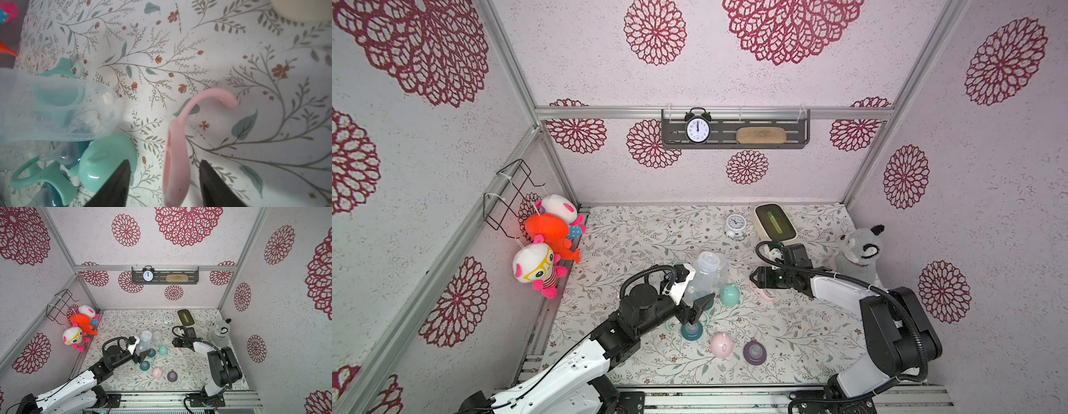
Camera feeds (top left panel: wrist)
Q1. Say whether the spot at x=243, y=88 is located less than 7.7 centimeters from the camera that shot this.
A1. Nope

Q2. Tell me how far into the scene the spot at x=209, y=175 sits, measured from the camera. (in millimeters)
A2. The spot at x=209, y=175 sits about 81 millimeters away.

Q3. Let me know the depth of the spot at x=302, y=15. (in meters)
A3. 0.098 meters from the camera.

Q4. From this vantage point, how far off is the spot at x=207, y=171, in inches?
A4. The depth is 3.4 inches.

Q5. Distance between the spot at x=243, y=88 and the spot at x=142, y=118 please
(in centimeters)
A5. Around 12.9 centimeters.

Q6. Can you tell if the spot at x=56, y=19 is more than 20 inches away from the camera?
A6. Nope

